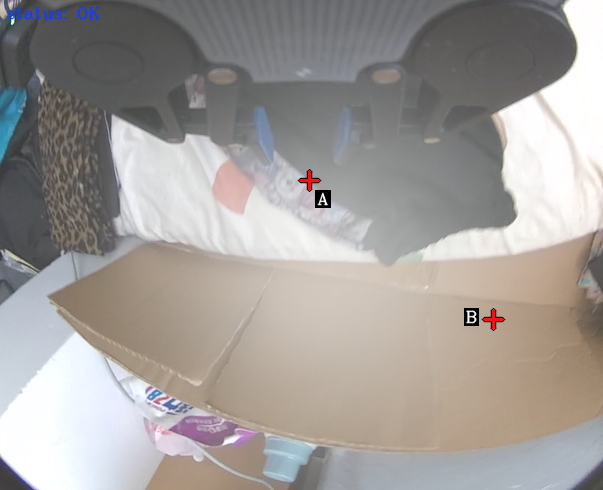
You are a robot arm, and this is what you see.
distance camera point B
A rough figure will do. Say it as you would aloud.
twelve inches
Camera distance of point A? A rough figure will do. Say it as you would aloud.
eleven inches
